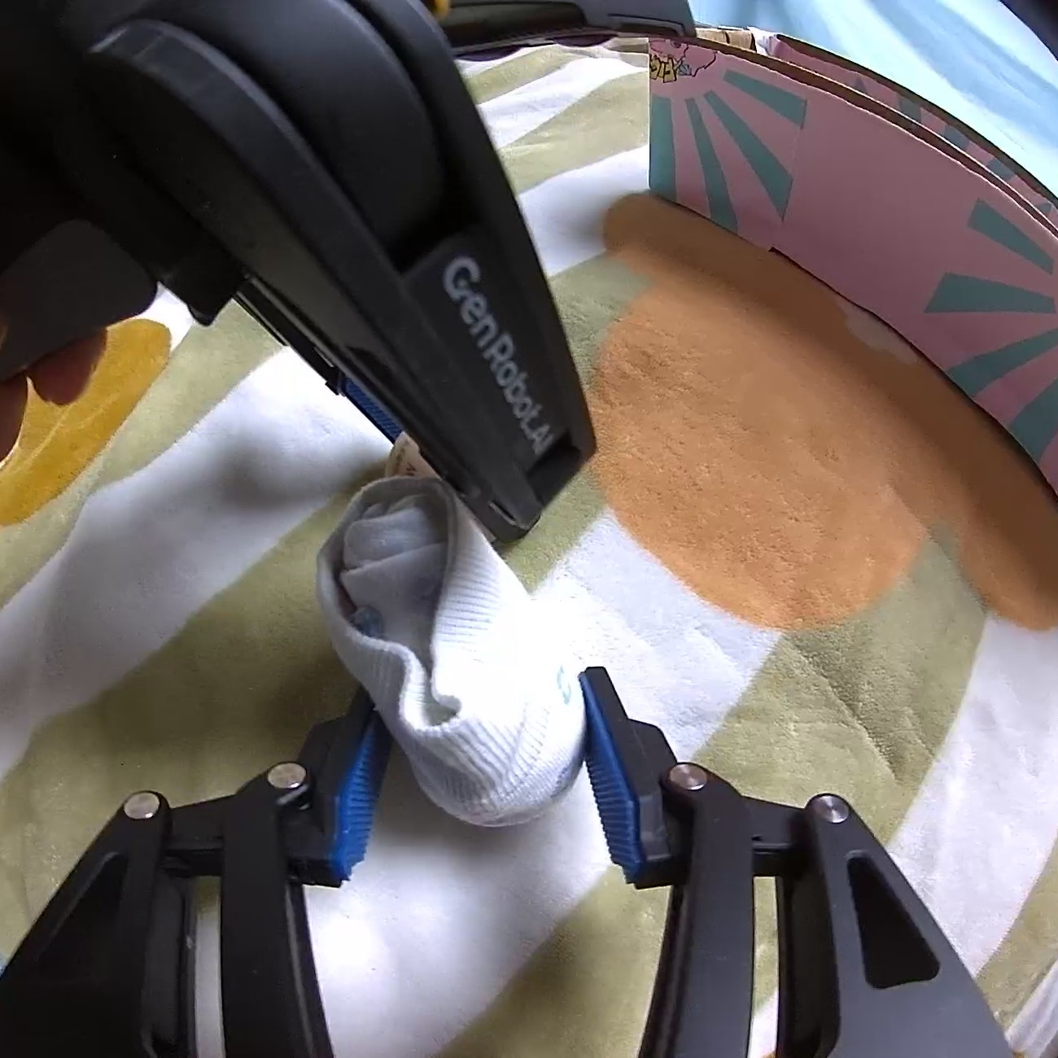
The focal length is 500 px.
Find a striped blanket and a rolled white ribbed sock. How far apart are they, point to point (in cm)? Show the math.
Striped blanket: at (849, 733), depth ≈ 10.4 cm
Rolled white ribbed sock: at (474, 717), depth ≈ 8.1 cm
Offset in the image plane ≈ 10.5 cm
Depth offset = 10.4 − 8.1 = 2.3 cm
Distance = √(offset in the image plane² + depth offset²) = √(10.5² + 2.3²) = 10.7 cm
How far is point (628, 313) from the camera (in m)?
0.161
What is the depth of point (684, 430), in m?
0.141
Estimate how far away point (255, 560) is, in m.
0.145
